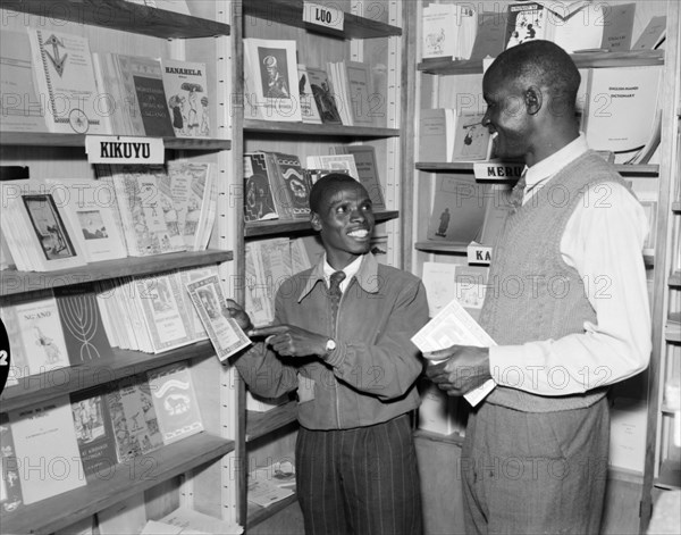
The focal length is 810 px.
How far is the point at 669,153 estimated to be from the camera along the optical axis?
3.05 meters

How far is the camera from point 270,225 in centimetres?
294

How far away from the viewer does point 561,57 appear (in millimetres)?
2088

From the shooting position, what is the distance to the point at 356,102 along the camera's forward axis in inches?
139

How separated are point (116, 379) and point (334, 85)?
1.57 m

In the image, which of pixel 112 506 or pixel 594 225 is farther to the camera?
pixel 112 506

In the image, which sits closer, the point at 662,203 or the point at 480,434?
the point at 480,434

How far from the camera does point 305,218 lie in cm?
317

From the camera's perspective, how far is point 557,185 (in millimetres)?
2018

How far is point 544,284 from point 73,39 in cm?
150

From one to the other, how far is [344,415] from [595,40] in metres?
1.87

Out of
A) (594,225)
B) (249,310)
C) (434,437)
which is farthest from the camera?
(434,437)

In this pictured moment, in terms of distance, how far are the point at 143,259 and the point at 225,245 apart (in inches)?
12.6

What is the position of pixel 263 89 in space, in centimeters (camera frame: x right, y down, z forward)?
(-29, -67, 305)

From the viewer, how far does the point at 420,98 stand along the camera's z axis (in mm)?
3713

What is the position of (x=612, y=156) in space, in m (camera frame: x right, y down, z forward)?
(1.08, -0.44, 3.21)

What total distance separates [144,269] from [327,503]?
946mm

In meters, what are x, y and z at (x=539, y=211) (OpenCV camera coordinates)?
(0.50, -0.14, 2.03)

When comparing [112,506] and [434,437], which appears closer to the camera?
[112,506]

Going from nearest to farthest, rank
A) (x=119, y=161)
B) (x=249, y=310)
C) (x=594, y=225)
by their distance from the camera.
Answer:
(x=594, y=225), (x=119, y=161), (x=249, y=310)

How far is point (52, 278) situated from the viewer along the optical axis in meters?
2.20

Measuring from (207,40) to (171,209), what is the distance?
58cm

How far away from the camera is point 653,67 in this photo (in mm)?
3234
